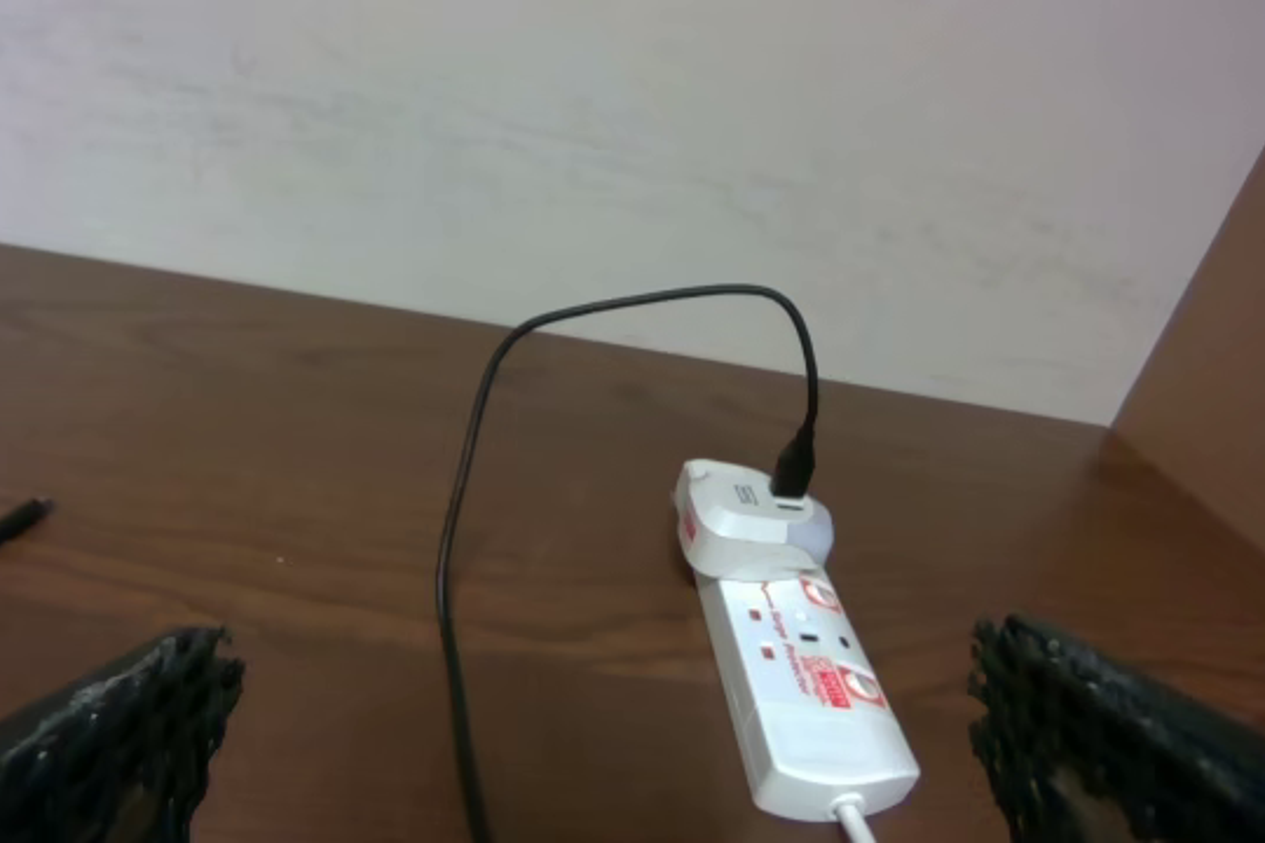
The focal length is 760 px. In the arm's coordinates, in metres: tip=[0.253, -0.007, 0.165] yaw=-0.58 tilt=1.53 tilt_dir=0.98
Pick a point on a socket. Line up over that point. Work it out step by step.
Socket: at (802, 687)
Going straight down, the gripper lands: below the image
Gap right in the image ≈ 0.112 m
Gap up in the image ≈ 0.157 m
Image right, in the arm's axes = (cos(yaw), sin(yaw)) = (cos(-0.58), sin(-0.58)) = (0.836, -0.548)
Image up, in the arm's axes = (-sin(yaw), cos(yaw)) = (0.548, 0.836)
Move = gap right × image right + gap up × image up = 0.112 × (0.836, -0.548) + 0.157 × (0.548, 0.836) = (0.180, 0.070) m
New position = tip + move = (0.253, -0.007) + (0.180, 0.070) = (0.433, 0.063) m
Length of the move = √(0.180² + 0.070²) = 0.193 m
Lined up before moving (within 0.02 m)? 0.193 ≥ 0.02, so no
